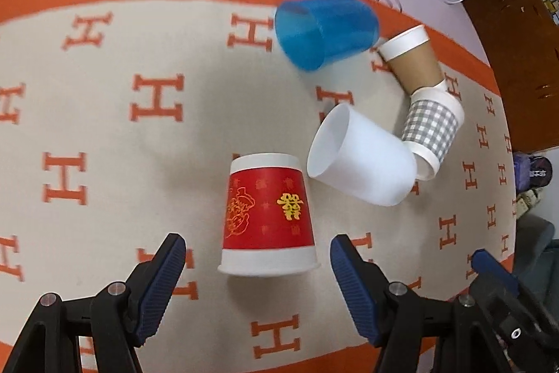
breadth of the red paper cup located at (269, 239) (inches):
2
the red paper cup located at (269, 239) major axis length (inches):
3
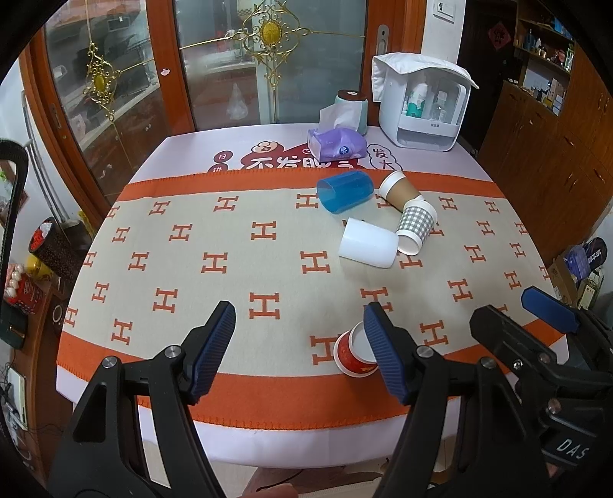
breadth of the blue plastic cup located at (343, 190) (inches):
3
